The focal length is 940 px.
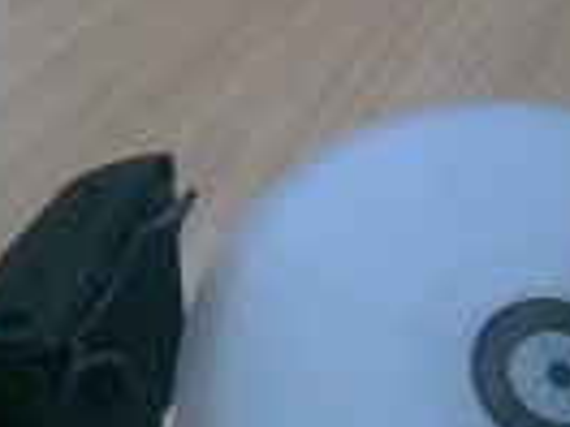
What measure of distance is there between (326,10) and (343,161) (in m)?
0.217

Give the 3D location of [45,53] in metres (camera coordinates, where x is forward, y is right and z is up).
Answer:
(0.289, -0.072, 0.049)

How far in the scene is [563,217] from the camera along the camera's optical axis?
9.6cm

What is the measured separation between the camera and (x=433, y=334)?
3.44 inches

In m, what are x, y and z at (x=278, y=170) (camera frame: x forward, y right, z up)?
(0.267, -0.001, 0.013)

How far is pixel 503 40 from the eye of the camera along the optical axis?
30.4cm

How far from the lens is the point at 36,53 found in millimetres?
289

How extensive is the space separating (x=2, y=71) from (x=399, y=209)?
0.705 feet

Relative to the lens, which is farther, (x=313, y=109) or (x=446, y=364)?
(x=313, y=109)

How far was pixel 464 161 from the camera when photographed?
9.9cm

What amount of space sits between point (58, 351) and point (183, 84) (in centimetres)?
22.1

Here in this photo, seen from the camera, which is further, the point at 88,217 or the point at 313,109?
the point at 313,109

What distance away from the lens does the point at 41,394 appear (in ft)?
0.224

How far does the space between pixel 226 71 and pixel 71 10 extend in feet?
0.181

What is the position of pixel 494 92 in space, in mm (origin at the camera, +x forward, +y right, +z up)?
(289, 66, 38)

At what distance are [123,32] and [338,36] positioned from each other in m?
0.068

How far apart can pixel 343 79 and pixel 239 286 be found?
0.207 meters

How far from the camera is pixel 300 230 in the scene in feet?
0.308

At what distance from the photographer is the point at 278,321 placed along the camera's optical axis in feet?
0.288

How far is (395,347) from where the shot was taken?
0.086m
